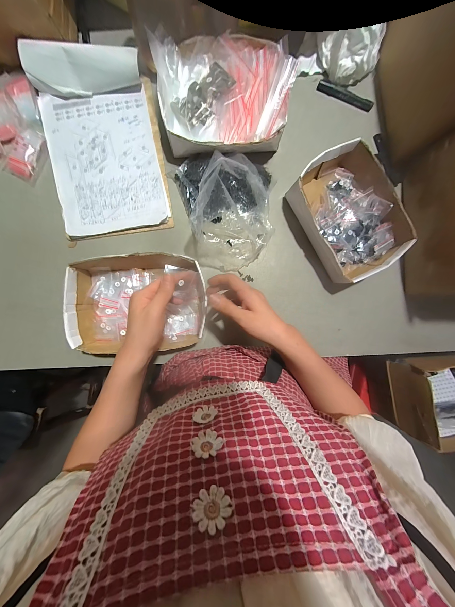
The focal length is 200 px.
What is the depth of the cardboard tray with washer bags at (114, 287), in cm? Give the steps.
Endpoints: (63, 304), (206, 304)
Real span ≈ 28.8 cm
Span in pixels = 206 − 63 = 143 px
Distance = focal length × real span ÷ span in pixels = 200 × 28.8 ÷ 143 = 40.3 cm
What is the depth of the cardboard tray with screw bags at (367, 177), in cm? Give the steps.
Endpoints: (318, 155), (384, 269)
Real span ≈ 28.4 cm
Span in pixels = √((384 − 318)² + (269 − 155)²) = 132 px
Distance = focal length × real span ÷ span in pixels = 200 × 28.4 ÷ 132 = 43.0 cm
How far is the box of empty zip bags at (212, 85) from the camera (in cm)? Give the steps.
Endpoints: (156, 79), (296, 79)
Real span ≈ 27.1 cm
Span in pixels = 296 − 156 = 140 px
Distance = focal length × real span ÷ span in pixels = 200 × 27.1 ÷ 140 = 38.7 cm
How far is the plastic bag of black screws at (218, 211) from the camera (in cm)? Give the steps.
Endpoints: (223, 154), (223, 272)
Real span ≈ 22.9 cm
Span in pixels = 272 − 154 = 118 px
Distance = focal length × real span ÷ span in pixels = 200 × 22.9 ÷ 118 = 38.8 cm
